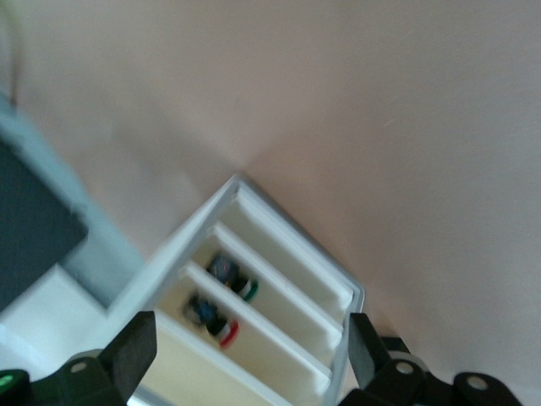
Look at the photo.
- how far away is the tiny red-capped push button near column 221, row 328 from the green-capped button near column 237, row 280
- 7.0 cm
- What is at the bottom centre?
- It is a white tray divided into long compartments.
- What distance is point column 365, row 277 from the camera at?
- 51.8 cm
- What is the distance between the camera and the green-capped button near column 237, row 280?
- 47.2 cm
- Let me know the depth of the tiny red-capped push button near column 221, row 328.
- 43.1 cm
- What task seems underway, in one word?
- Sorting
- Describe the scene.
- A white tray with long compartments sits on a pale brownish surface, holding two small dark parts, one with a green ring and one with a red ring. Black gripper fingers reach in from the bottom corners, and a dark panel with a light blue-grey edge is at the left.
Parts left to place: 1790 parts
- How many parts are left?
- There are 1790 parts left to place.
